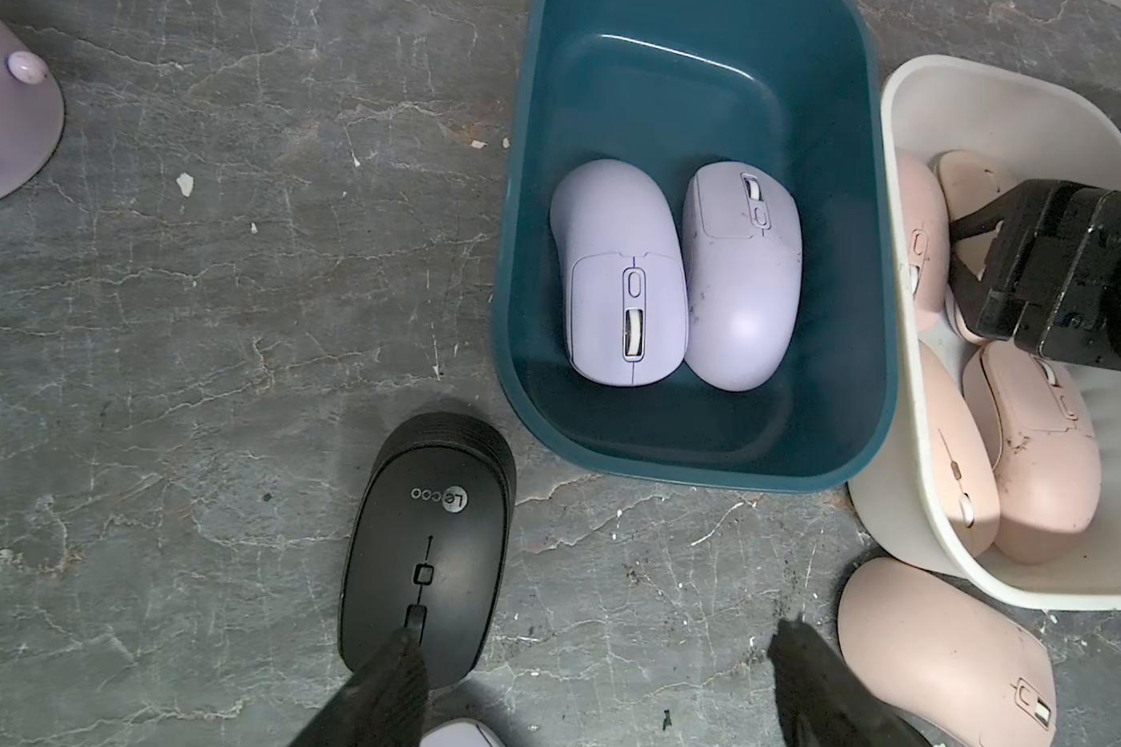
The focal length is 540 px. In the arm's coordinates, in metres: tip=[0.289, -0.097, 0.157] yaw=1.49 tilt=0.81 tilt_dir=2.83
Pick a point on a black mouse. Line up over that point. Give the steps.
Black mouse: at (429, 544)
Spot straight below the gripper: (521, 596)
Error right in the image ≈ -0.039 m
Error up in the image ≈ 0.020 m
Image right, in the arm's axes = (cos(yaw), sin(yaw)) = (cos(1.49), sin(1.49)) = (0.081, 0.997)
Image up, in the arm's axes = (-sin(yaw), cos(yaw)) = (-0.997, 0.081)
Move = error right * image right + error up * image up = -0.039 * (0.081, 0.997) + 0.020 * (-0.997, 0.081) = (-0.023, -0.037) m
New position = tip + move = (0.289, -0.097) + (-0.023, -0.037) = (0.266, -0.134) m
Length of the move = sqrt((-0.023)^2 + (-0.037)^2) = 0.044 m
Lined up before moving (within 0.02 m)? 0.044 >= 0.02, so no
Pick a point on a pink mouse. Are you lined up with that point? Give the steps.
Pink mouse: at (951, 669)
Spot straight below the gripper: (521, 596)
Error right in the image ≈ 0.182 m
Error up in the image ≈ -0.028 m
Image right, in the arm's axes = (cos(yaw), sin(yaw)) = (cos(1.49), sin(1.49)) = (0.081, 0.997)
Image up, in the arm's axes = (-sin(yaw), cos(yaw)) = (-0.997, 0.081)
Move = error right * image right + error up * image up = 0.182 * (0.081, 0.997) + (-0.028) * (-0.997, 0.081) = (0.043, 0.179) m
New position = tip + move = (0.289, -0.097) + (0.043, 0.179) = (0.332, 0.082) m
Length of the move = sqrt(0.043^2 + 0.179^2) = 0.184 m
Lined up (within 0.02 m)? 0.184 >= 0.02, so no
